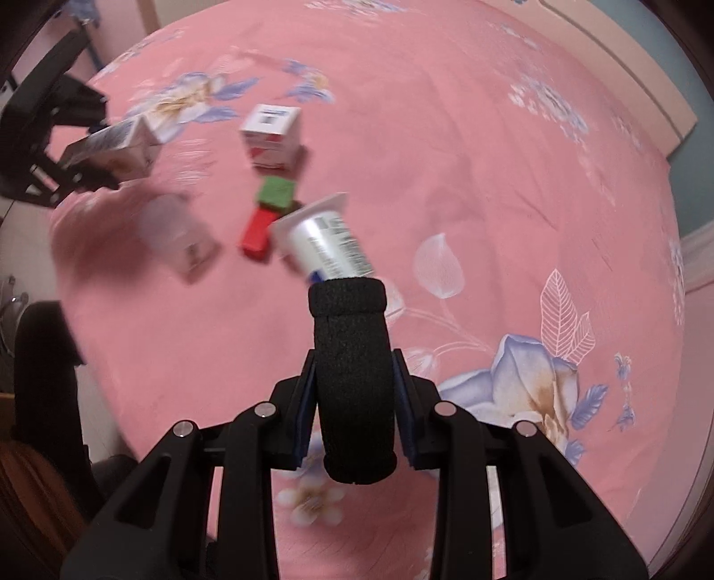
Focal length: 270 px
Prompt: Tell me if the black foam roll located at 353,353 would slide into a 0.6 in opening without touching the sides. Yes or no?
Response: No

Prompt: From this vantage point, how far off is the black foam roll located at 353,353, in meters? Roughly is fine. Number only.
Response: 0.09

